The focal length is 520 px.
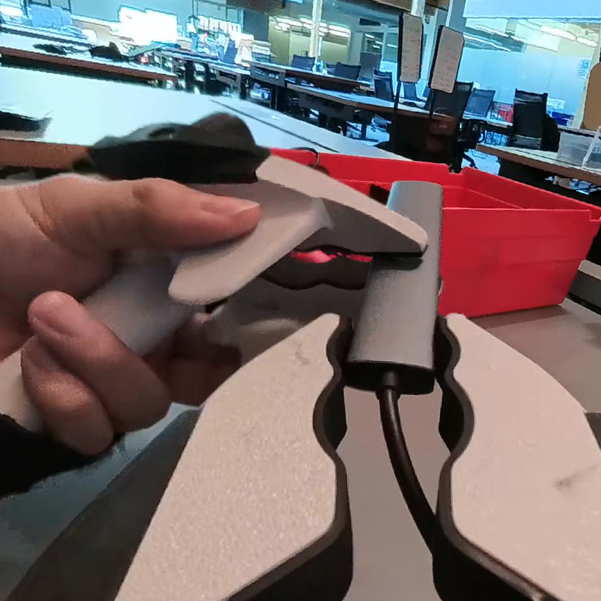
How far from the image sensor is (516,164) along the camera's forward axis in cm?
224.3

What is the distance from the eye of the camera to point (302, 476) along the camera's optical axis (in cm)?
7.9

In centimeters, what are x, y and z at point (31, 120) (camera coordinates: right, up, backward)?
(-33.8, 22.8, -78.7)

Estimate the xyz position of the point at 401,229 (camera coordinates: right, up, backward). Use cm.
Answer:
(3.0, 2.0, -14.8)

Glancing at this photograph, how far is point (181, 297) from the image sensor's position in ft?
0.475

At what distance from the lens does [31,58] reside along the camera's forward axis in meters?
2.779

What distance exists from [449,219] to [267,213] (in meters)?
0.248

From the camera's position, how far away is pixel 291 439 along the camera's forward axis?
0.287 feet

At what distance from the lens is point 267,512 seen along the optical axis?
0.074 metres

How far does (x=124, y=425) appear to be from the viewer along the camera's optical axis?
0.586 feet

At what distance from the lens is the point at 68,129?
83.1 centimetres

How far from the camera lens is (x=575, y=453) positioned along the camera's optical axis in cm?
7.6

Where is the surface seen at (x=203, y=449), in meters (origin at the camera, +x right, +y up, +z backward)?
(-0.015, -0.025, -0.088)
